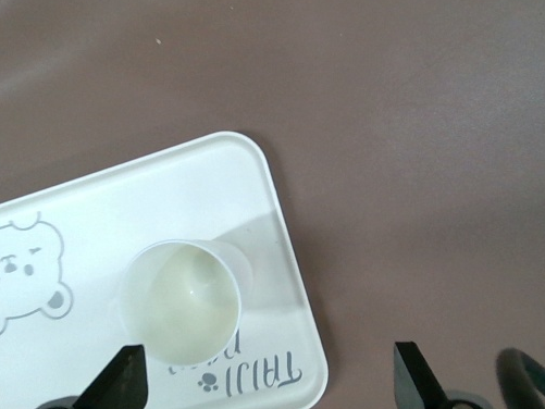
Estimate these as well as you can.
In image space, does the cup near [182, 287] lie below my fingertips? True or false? False
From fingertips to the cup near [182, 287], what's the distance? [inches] 7.0 in
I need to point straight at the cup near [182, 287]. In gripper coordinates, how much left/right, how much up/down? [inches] Left 3.0 in, then down 1.1 in
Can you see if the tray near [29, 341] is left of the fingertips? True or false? True
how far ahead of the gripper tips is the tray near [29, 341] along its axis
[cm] 18.2 cm
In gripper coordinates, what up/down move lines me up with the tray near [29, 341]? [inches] Down 3.3 in
